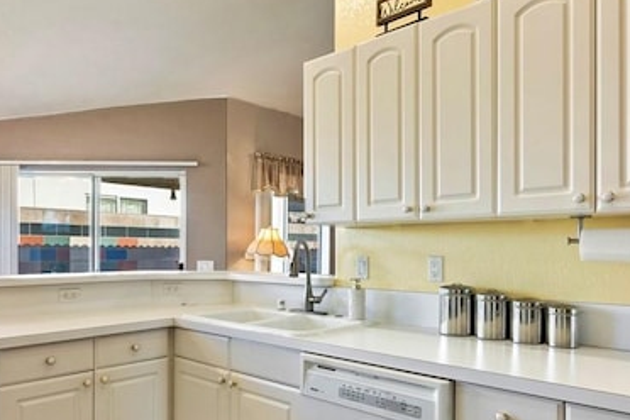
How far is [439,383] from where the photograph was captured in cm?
145

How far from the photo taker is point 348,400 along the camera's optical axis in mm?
1647

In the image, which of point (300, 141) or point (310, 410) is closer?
point (310, 410)

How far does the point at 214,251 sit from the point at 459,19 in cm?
361

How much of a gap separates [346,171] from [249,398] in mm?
1053

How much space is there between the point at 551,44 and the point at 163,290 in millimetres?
2317

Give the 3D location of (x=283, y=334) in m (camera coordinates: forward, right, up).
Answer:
(1.92, -0.12, -0.49)

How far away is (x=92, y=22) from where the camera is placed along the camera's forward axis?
334 cm

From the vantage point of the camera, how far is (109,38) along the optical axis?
11.8 feet

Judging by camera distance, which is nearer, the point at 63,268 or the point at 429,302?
the point at 429,302

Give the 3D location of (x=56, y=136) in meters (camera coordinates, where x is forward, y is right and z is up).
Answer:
(5.18, -2.63, 0.73)

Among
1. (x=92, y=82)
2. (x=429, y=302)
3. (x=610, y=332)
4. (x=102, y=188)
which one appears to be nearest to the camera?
(x=610, y=332)

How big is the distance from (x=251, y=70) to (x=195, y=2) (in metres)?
1.20

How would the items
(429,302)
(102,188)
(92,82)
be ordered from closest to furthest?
(429,302) < (92,82) < (102,188)

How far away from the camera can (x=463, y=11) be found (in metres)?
1.85

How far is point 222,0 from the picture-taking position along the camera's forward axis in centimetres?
327

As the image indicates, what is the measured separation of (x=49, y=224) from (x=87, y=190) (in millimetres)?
510

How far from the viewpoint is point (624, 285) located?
5.57ft

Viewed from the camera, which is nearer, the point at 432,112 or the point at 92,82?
the point at 432,112

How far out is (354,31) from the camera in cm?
260

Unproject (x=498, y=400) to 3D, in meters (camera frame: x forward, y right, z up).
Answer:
(1.36, 0.51, -0.53)

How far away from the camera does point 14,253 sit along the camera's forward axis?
506 cm

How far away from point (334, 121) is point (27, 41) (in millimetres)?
2482
